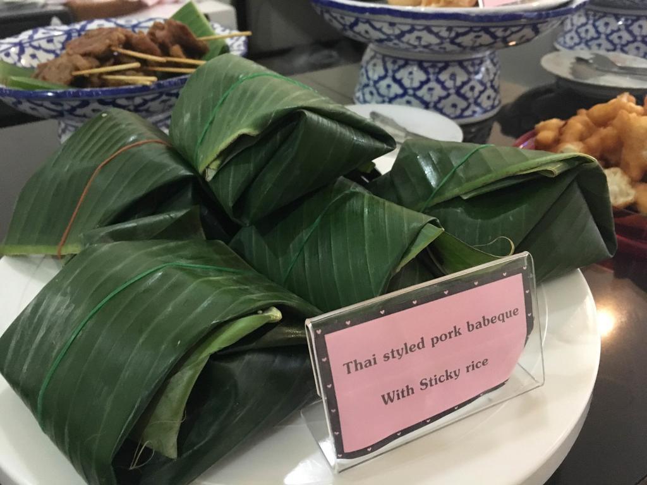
Q1. wondering how long the clear acrylic sign holder @ column 402, row 301 is
(A) 15.5 cm
(B) 10.1 cm
(C) 4.3 cm
(D) 6.6 cm
A1. (B)

Q2. Pick the larger object: the banana leaf wrapped parcel @ column 350, row 247 or the pink label card @ column 419, row 354.
(A) the banana leaf wrapped parcel
(B) the pink label card
A2. (A)

Q3. I want to know how far the pink label card @ column 419, row 354 is from the clear acrylic sign holder @ column 402, row 301. In centimetres, please.
A3. 2.2 cm

Q4. Give me the depth of the clear acrylic sign holder @ column 402, row 301.
(A) 30.4 cm
(B) 48.0 cm
A4. (A)

